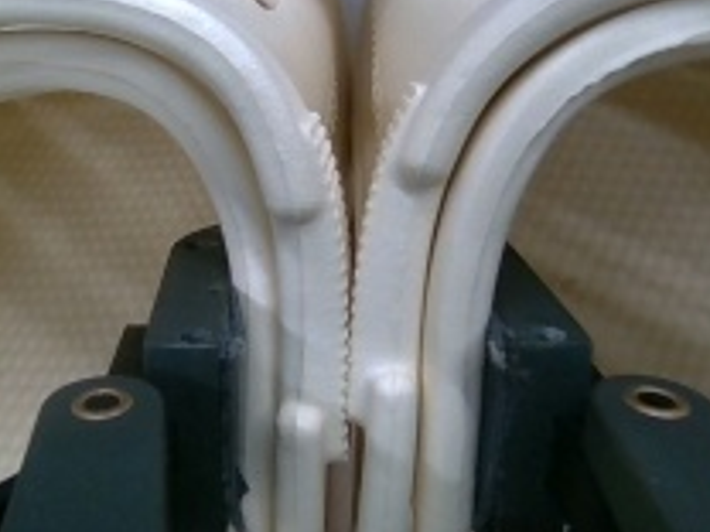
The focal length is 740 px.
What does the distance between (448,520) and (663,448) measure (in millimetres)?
29

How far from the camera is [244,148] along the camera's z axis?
0.087m

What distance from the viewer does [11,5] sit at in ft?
0.249

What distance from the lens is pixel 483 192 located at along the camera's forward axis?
0.269 feet

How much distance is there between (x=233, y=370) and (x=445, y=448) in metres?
0.026

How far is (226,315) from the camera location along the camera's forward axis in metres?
0.084

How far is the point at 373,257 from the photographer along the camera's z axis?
0.279 feet

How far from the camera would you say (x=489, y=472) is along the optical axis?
0.084 m

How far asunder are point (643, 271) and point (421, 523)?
103mm

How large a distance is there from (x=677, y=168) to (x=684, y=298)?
0.030 meters

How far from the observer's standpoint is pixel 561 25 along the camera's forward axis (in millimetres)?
79

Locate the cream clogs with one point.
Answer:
(66, 179)

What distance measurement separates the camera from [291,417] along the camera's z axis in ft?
0.285

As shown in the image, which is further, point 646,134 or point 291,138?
point 646,134

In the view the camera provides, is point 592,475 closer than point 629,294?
Yes

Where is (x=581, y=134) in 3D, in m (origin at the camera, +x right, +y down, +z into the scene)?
(0.051, -0.030, 0.176)

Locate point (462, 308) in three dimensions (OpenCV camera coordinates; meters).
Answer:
(0.012, 0.005, 0.085)
